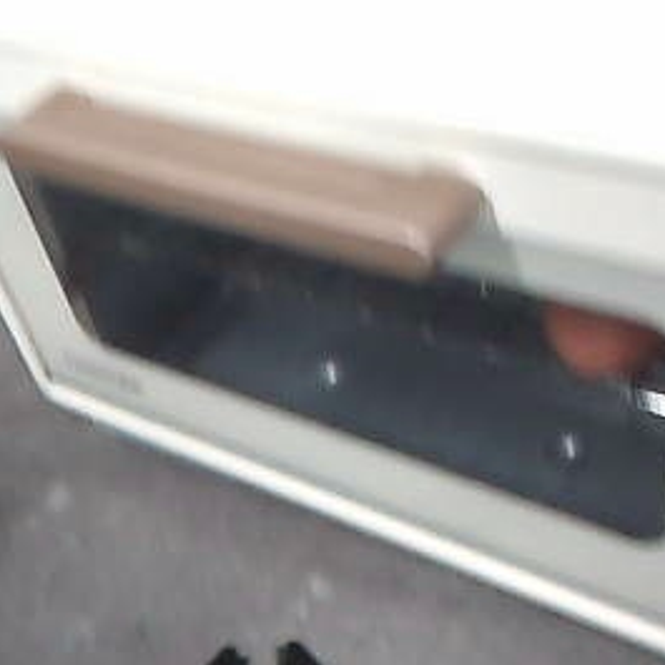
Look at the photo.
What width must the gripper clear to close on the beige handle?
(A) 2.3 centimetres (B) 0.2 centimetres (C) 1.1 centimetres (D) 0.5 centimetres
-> (A)
